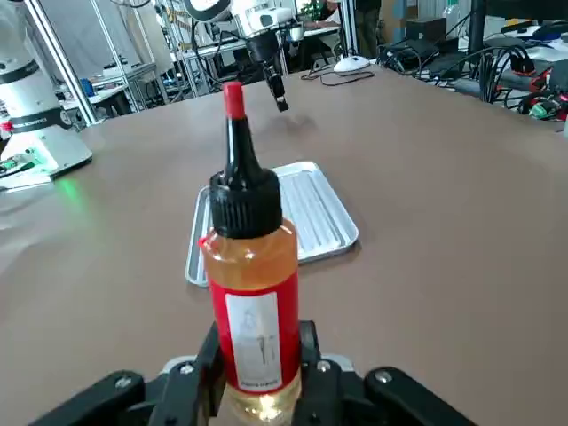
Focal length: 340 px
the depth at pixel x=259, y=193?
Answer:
Looks like 10.0 centimeters.
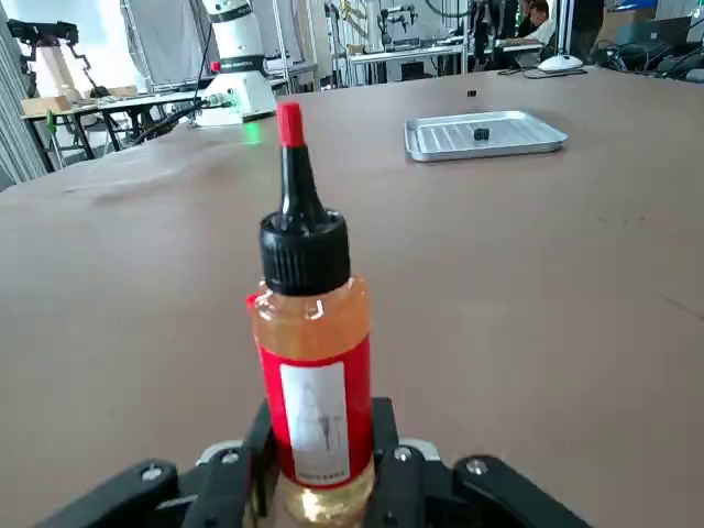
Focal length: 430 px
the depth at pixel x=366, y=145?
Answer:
Looks like 66.6 centimeters.
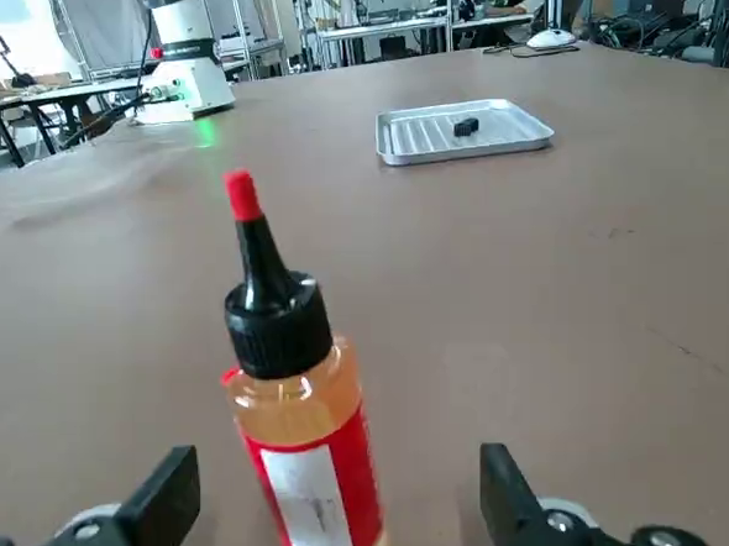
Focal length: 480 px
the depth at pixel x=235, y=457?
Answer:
Looks like 19.9 centimeters.
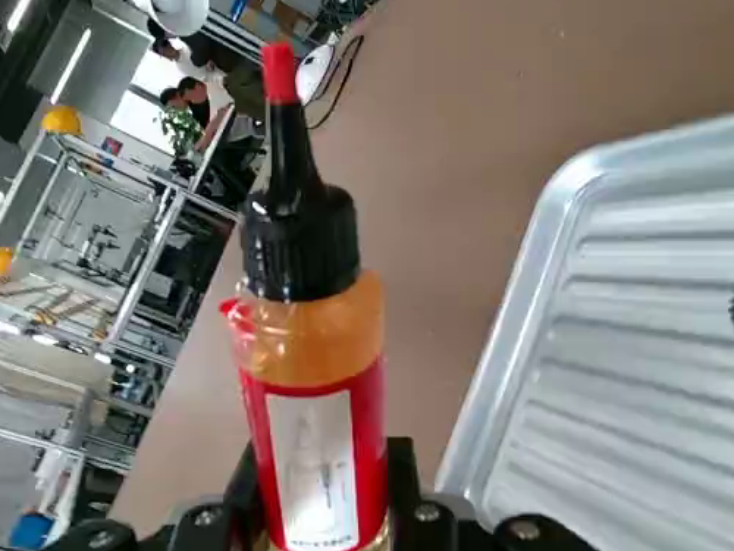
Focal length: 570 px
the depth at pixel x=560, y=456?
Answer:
Looks like 22.8 centimeters.
